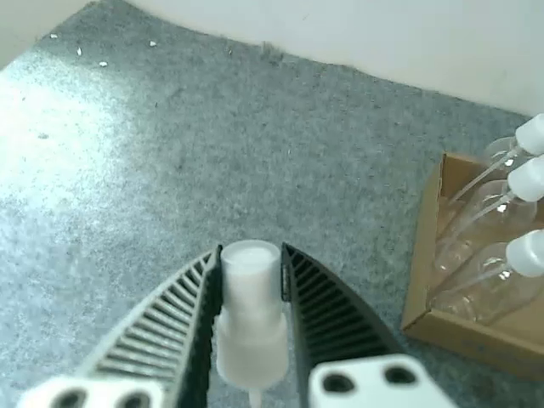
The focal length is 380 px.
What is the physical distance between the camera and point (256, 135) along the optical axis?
0.44 metres

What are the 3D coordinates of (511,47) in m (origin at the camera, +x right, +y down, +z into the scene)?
(0.281, -0.187, 0.448)

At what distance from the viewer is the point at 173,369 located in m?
0.08

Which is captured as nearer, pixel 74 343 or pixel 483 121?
pixel 74 343

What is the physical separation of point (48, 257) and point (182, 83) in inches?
10.18

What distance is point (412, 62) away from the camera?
50.9 centimetres

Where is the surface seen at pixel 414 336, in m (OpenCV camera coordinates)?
(0.120, 0.108, 0.323)

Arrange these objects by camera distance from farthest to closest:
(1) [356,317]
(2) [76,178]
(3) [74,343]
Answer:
1. (2) [76,178]
2. (3) [74,343]
3. (1) [356,317]

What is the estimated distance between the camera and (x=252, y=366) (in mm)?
138

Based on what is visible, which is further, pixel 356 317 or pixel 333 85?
pixel 333 85

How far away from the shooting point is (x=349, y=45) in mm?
525

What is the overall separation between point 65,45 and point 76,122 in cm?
15.8

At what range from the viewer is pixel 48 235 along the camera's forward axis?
1.122 ft

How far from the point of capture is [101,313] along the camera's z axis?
30.6cm

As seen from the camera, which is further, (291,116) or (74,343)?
(291,116)

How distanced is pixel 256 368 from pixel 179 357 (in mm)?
63

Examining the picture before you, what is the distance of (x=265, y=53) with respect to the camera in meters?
0.53

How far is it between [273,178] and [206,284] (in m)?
0.30

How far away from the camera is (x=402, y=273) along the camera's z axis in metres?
0.36

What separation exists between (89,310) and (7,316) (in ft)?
0.21

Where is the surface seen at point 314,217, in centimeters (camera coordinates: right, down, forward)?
(4.4, 1.0, 38.6)

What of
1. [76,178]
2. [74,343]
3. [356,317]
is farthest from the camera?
[76,178]

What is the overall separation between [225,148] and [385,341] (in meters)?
0.36
